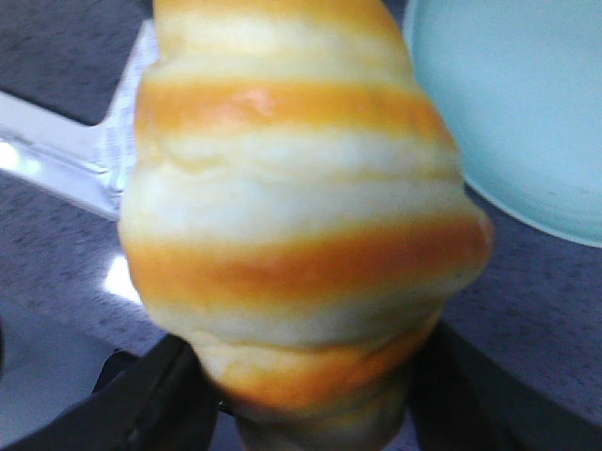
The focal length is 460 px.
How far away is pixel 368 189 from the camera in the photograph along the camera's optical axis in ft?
0.247

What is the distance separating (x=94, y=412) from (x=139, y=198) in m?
0.035

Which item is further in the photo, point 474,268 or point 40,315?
point 40,315

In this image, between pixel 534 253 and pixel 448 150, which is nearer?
pixel 448 150

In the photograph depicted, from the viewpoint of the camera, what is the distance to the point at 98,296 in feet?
0.882

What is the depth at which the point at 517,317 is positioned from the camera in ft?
0.814

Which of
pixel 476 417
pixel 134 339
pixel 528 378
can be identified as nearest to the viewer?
pixel 476 417

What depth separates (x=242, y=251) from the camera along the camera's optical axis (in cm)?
7.2

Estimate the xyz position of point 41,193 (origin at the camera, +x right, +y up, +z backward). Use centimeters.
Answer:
(-15.4, 1.3, -28.2)

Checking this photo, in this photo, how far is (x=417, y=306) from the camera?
83mm

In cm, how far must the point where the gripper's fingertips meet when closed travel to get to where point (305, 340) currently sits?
4.3

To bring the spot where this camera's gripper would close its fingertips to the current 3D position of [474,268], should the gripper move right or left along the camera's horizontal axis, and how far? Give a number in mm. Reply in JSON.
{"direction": "right", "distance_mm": 31}

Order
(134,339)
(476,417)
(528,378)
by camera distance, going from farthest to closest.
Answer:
1. (134,339)
2. (528,378)
3. (476,417)

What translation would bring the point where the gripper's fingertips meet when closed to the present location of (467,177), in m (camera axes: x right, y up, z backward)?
(0.083, 0.051, -0.121)

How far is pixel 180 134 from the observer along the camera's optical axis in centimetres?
7.8

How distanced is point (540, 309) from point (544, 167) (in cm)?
7.7

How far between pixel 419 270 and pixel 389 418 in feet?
0.113

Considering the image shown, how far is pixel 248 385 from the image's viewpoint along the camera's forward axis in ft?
0.265

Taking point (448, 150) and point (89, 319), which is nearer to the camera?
point (448, 150)

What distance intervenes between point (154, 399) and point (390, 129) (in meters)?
0.059

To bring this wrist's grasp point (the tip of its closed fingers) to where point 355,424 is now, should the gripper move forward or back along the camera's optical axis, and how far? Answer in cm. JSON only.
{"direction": "back", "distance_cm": 2.8}

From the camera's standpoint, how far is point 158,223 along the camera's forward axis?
0.078 metres

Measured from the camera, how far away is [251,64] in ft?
0.254

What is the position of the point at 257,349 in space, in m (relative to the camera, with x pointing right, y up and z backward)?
(-0.007, -0.023, -0.079)

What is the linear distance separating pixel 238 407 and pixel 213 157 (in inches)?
1.80

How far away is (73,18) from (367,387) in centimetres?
30.6

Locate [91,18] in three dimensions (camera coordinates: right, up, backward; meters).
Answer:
(-0.131, 0.124, -0.296)
